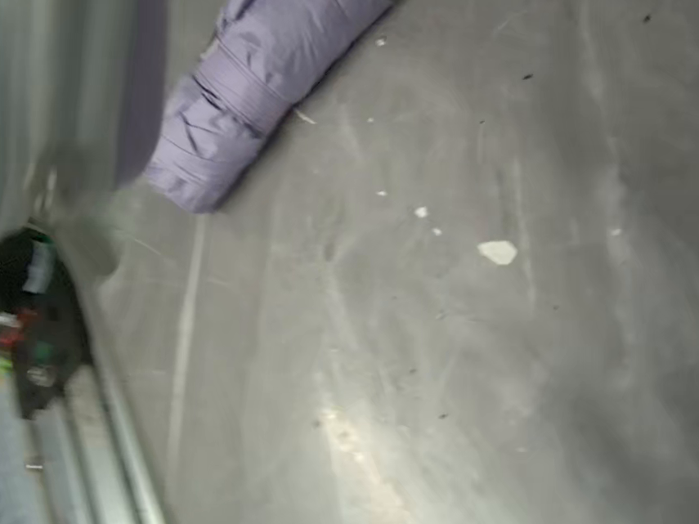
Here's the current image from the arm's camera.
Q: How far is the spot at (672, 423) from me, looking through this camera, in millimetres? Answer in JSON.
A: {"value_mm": 188}
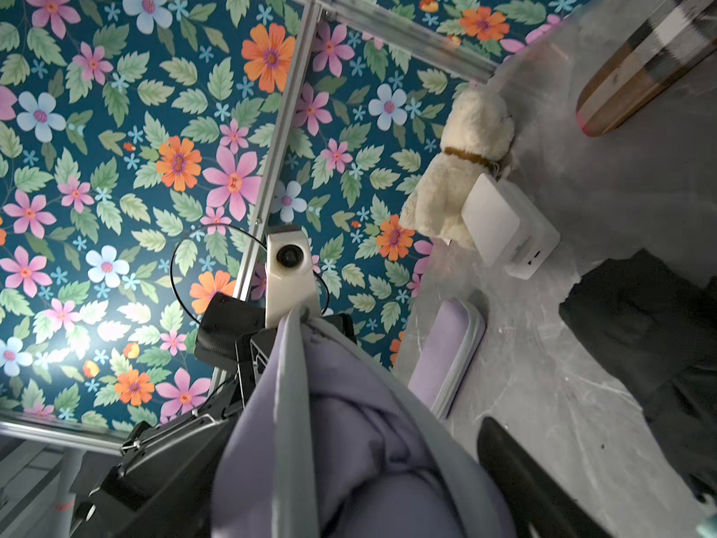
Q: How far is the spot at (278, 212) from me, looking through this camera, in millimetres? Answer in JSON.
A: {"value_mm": 671}
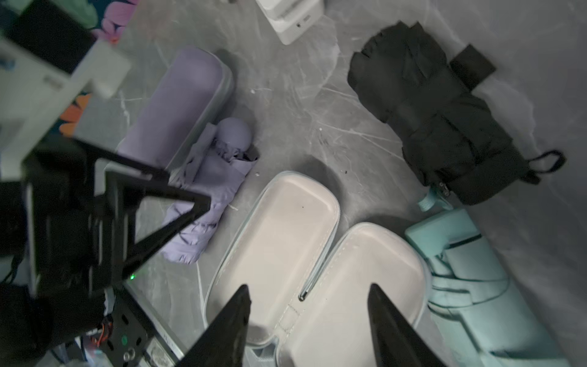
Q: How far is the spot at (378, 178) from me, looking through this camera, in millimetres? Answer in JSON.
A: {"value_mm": 216}
